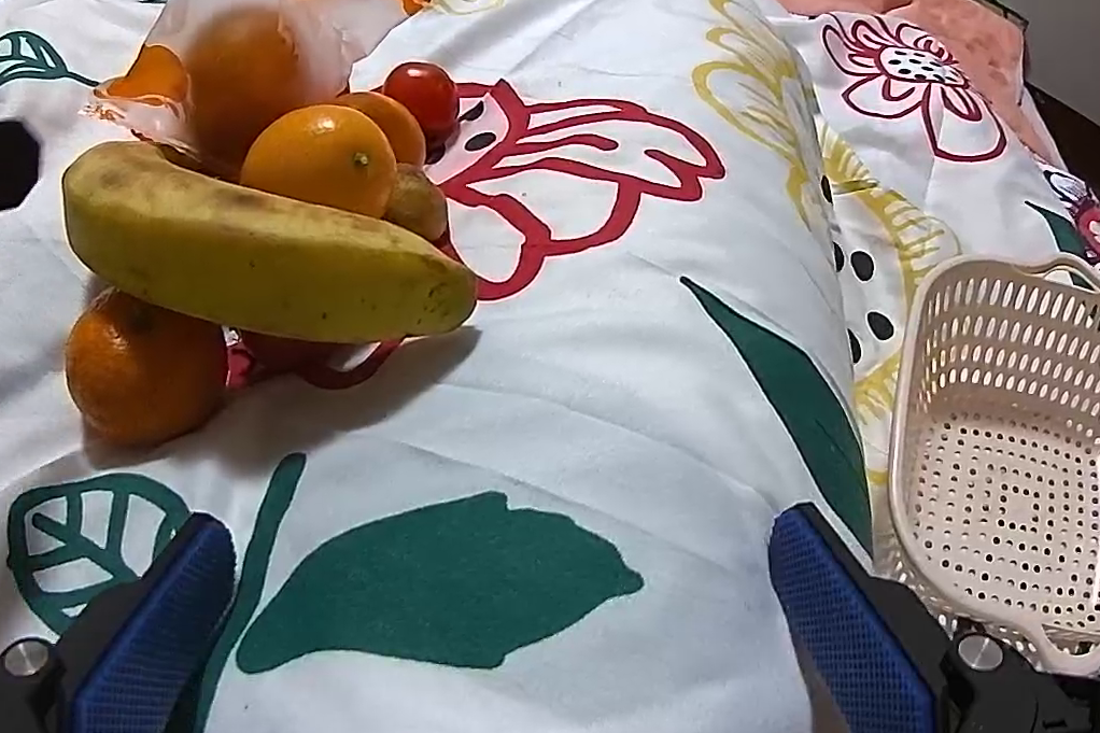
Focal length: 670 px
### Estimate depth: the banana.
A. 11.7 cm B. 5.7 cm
A

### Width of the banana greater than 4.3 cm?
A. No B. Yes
A

